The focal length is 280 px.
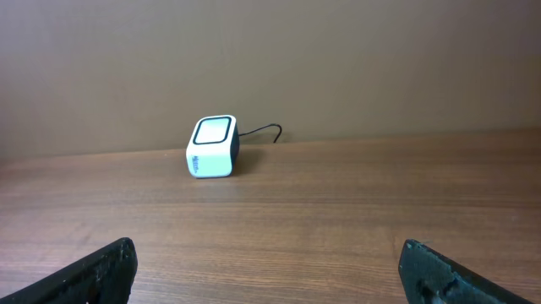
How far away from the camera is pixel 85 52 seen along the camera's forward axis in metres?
0.641

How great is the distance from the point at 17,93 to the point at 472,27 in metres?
1.069

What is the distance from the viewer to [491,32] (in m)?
0.493

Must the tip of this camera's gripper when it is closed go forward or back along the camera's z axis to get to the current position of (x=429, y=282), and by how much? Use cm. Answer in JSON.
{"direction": "back", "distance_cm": 1.7}

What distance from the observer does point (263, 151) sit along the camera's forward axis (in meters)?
0.609

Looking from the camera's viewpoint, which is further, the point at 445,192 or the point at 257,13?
the point at 257,13

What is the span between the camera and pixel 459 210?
1.171ft

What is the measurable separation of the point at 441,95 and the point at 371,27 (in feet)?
0.658

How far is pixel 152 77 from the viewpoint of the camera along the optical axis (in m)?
0.642

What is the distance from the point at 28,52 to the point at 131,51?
0.278 metres

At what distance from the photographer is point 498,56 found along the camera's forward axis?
1.665 ft

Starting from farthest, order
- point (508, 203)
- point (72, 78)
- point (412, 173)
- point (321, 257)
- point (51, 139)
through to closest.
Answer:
point (51, 139), point (72, 78), point (412, 173), point (508, 203), point (321, 257)

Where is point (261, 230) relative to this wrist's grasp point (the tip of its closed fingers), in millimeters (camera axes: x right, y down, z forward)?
(-9, 75, 282)

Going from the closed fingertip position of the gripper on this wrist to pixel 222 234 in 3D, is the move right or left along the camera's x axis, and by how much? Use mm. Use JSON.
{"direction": "left", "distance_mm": 63}

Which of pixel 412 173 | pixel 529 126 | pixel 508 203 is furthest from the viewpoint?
pixel 529 126

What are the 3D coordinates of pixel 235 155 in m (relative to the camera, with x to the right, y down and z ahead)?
(-0.065, 0.010, 0.547)

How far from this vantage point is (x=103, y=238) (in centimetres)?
41.0

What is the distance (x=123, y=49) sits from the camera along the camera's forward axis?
623mm

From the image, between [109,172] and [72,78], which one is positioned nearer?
[109,172]

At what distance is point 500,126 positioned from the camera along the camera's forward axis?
1.840ft

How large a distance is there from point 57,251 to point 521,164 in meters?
0.724

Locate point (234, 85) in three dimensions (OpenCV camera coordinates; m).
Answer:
(-0.075, -0.147, 0.618)

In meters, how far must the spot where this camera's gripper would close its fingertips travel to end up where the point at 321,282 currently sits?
0.230

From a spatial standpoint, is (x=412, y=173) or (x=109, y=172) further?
(x=109, y=172)

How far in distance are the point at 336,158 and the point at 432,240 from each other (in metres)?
0.239

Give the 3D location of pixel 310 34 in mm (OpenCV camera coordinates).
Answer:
(85, -233, 545)

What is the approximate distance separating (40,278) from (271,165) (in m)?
0.382
